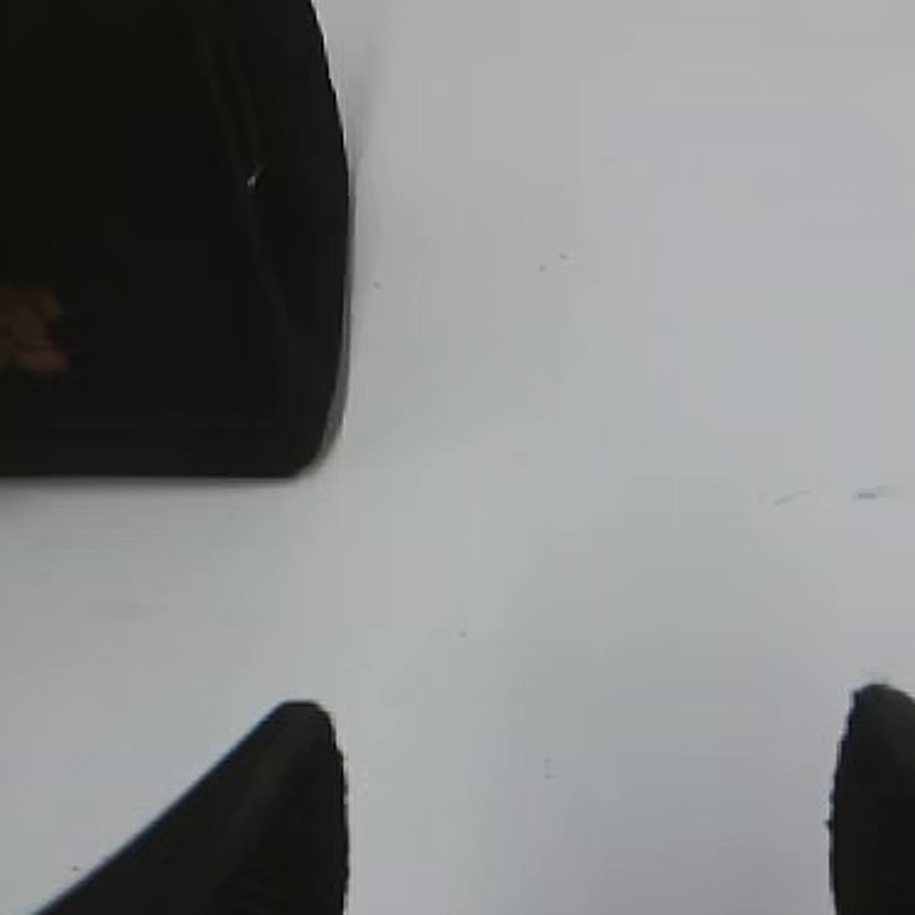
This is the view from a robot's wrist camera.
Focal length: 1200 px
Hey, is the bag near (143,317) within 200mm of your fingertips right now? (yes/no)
No.
